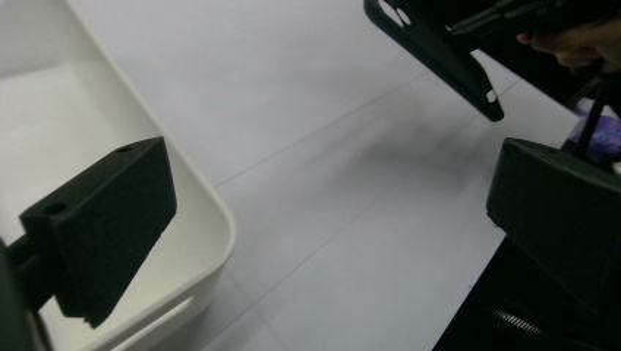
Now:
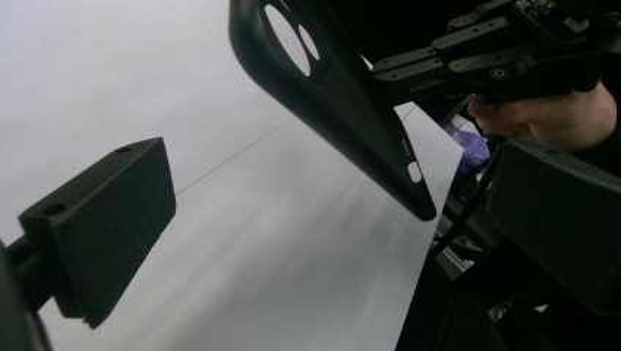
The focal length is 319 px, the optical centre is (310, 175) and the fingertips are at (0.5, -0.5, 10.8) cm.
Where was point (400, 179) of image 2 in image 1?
[478, 97]
